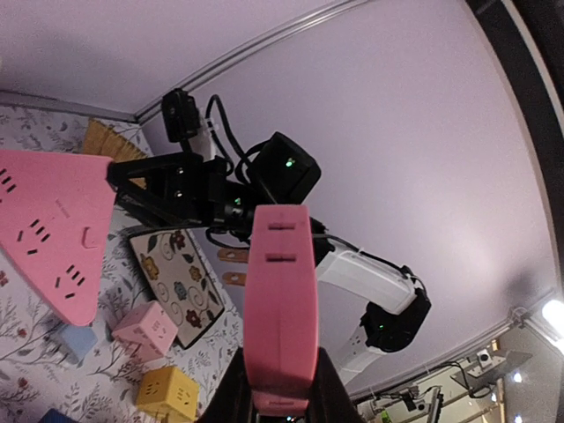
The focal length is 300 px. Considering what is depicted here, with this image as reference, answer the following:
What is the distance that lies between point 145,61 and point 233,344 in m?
0.622

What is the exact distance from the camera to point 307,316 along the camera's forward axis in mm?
63

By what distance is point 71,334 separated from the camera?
0.251 m

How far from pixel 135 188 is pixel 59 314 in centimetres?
11.9

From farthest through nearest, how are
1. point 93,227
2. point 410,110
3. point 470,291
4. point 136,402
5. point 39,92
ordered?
point 470,291
point 410,110
point 39,92
point 136,402
point 93,227

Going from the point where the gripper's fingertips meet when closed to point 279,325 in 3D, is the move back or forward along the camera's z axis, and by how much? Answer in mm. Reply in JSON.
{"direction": "back", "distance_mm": 32}

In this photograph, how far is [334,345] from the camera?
783 mm

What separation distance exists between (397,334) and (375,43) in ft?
2.142

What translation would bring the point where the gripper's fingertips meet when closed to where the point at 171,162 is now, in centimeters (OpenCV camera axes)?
(-9.6, -9.2, 15.8)

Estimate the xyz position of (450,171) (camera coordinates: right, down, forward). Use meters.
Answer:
(0.440, -0.093, 0.684)

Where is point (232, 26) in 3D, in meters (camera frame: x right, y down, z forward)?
(-0.099, -0.378, 0.547)

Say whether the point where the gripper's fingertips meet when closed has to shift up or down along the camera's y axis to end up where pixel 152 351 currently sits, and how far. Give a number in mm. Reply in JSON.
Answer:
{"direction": "down", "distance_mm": 132}

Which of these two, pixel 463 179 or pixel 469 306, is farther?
pixel 469 306

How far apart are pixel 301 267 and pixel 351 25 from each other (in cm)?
76.5

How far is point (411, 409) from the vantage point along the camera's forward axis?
0.830m

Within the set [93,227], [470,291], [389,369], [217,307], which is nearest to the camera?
[93,227]

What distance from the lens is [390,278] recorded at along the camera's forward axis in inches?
15.92

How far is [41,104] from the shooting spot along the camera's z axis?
0.374 metres

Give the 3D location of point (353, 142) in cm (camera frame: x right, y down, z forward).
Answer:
(17.9, -15.7, 69.7)

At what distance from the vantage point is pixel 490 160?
0.667 m

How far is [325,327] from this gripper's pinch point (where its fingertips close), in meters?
0.746

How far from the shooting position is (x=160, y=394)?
0.988 feet

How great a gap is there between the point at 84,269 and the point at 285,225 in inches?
7.38

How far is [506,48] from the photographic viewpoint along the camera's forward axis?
4.841ft

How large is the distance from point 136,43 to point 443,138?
717 mm

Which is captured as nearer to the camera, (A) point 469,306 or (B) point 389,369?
(A) point 469,306

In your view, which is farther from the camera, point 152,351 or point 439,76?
point 439,76
